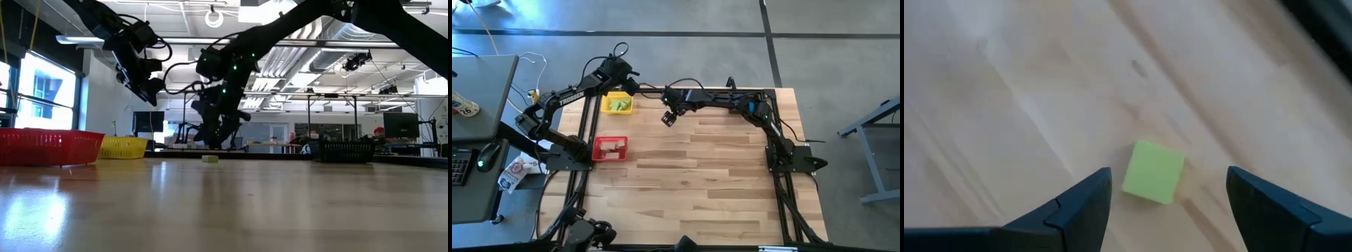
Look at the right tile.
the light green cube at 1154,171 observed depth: 0.139 m
